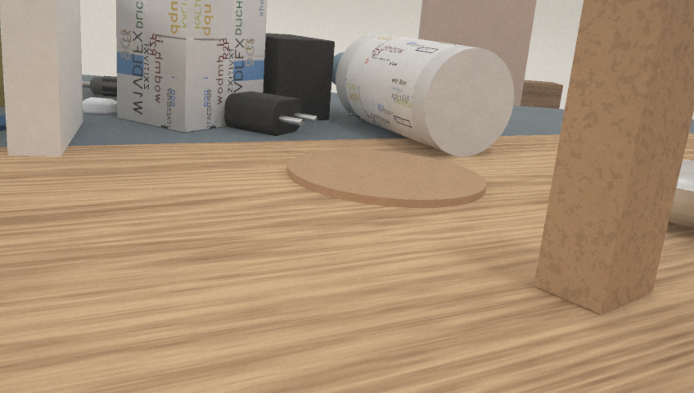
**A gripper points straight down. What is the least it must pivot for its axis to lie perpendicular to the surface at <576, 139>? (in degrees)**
90

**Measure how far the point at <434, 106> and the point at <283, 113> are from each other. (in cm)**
10.4

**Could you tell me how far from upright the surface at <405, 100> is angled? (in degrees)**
3

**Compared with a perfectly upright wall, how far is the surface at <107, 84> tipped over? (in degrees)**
20

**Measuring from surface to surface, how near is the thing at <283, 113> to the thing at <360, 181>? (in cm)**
5.2

